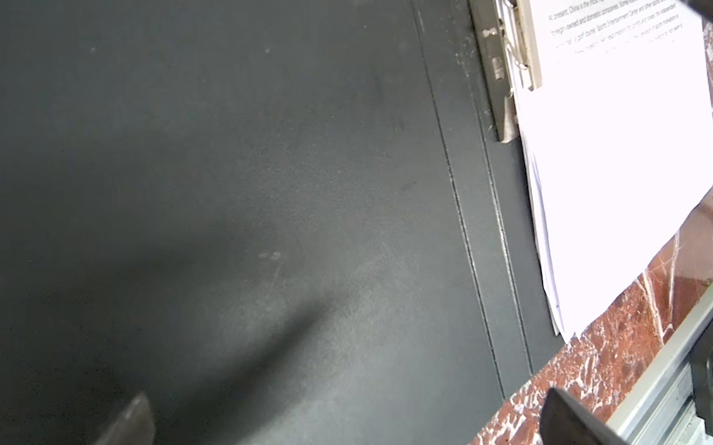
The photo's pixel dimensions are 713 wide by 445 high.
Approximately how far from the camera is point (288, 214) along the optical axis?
4.66 inches

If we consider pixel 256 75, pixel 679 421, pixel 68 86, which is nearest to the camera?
pixel 68 86

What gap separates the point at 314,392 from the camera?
12.9 cm

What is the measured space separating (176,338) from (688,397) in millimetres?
363

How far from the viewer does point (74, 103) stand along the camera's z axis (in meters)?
0.087

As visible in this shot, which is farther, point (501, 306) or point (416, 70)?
point (501, 306)

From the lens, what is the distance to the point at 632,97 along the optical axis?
8.82 inches

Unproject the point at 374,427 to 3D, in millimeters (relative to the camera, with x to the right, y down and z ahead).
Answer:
(6, 67, 144)

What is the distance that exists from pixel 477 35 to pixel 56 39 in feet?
0.454

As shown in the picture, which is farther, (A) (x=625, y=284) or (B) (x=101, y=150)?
(A) (x=625, y=284)

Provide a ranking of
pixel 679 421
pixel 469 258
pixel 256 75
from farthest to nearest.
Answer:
pixel 679 421 → pixel 469 258 → pixel 256 75

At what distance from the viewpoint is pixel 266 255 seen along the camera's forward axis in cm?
11.6

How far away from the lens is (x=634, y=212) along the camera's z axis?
236mm

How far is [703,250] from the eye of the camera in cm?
30.7

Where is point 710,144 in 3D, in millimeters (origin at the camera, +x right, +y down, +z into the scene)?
(261, -55, 295)

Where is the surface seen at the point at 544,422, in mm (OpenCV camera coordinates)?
(44, 44, 99)

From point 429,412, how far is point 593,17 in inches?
7.59

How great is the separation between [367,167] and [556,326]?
0.432 ft

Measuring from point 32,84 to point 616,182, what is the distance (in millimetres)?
256

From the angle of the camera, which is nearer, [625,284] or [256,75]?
[256,75]

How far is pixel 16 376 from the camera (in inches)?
3.42

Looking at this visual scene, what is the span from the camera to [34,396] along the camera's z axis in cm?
8.9

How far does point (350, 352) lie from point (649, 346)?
9.09 inches
